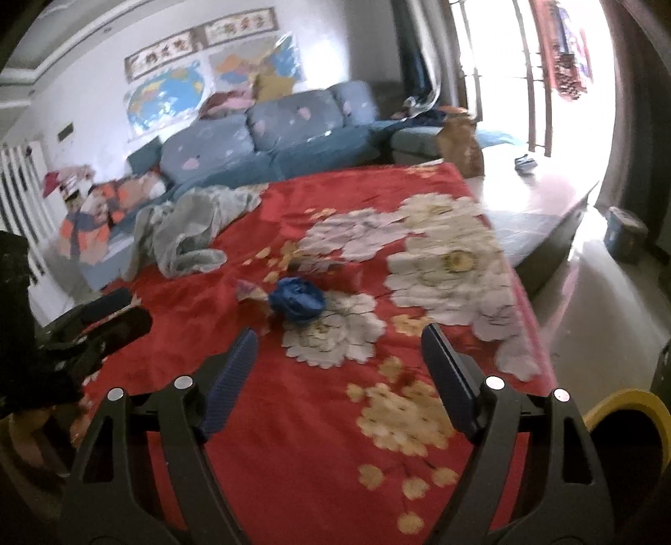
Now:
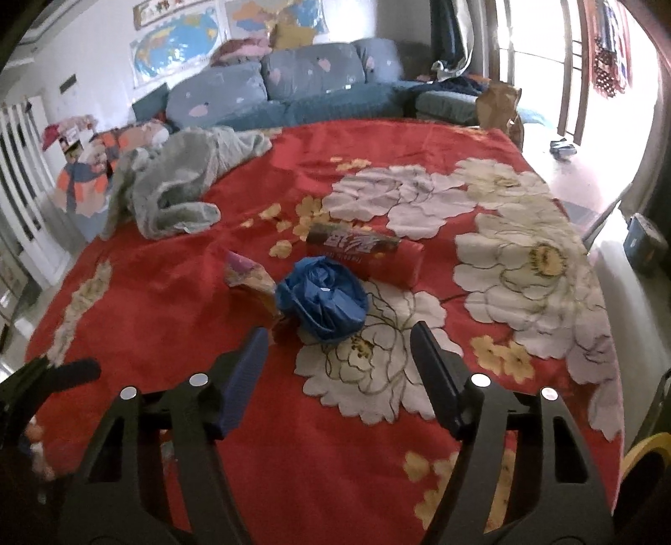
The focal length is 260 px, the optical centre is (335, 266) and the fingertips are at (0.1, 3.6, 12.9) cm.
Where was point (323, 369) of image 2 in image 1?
[298, 342]
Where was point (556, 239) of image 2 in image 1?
[471, 245]
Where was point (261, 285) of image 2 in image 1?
[259, 296]
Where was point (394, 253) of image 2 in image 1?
[340, 271]
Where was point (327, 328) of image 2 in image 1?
[298, 313]
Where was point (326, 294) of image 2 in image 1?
[297, 296]
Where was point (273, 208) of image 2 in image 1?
[265, 251]
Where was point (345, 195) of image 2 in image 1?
[315, 237]
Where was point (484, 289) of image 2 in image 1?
[406, 287]
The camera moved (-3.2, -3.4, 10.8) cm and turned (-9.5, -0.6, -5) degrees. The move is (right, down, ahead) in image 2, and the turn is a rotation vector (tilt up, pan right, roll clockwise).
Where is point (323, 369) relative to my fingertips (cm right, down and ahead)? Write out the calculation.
Same point in image 1: (298, 342)
Lens distortion: small
Without the rotation = (298, 342) rotated by (9.5, 0.6, 5) degrees = (298, 294)
Disparity in y = 294 - 369 = -75 px
Pixels from centre = 294 - 266 = 28 px
Depth = (focal length * move down - pixels from centre * move ahead) / disparity = (260 * (-3.4) - 28 * 10.8) / (-75) = (-884 - 302.4) / (-75) = -1186.4 / (-75) = 15.8 cm
Right of the camera ≈ -0.8 cm
Down from the camera ≈ 6.7 cm
Offset = (right, down, depth) - fingertips = (-0.8, 6.7, 15.8) - (0.1, 3.6, 12.9) = (-0.9, 3.1, 2.9) cm
Would the fingertips close on that exact spot? no
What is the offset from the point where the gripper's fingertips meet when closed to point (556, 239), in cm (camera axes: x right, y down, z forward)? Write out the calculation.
Same point in image 1: (471, 245)
Lens distortion: too large to triangulate
Estimated depth ≈ 18.2 cm
Right of the camera ≈ 21.4 cm
Down from the camera ≈ -2.7 cm
Offset = (right, down, depth) - fingertips = (21.4, -2.7, 18.2) - (0.1, 3.6, 12.9) = (21.3, -6.3, 5.3) cm
Would the fingertips close on that exact spot? no
